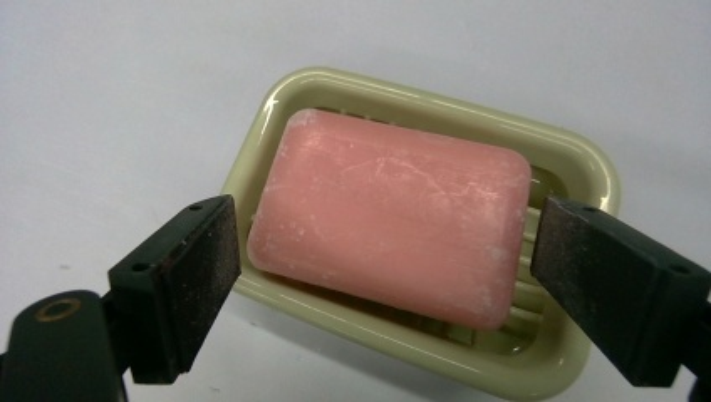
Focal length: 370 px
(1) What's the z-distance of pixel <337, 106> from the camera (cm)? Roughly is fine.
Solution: about 14cm
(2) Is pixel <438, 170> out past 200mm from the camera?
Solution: no
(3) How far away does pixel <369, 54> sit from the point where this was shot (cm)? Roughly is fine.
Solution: about 17cm
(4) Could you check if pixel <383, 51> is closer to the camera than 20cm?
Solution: yes
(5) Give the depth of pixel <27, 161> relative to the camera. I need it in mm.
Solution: about 175mm
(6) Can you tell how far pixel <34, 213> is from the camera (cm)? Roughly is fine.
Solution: about 17cm
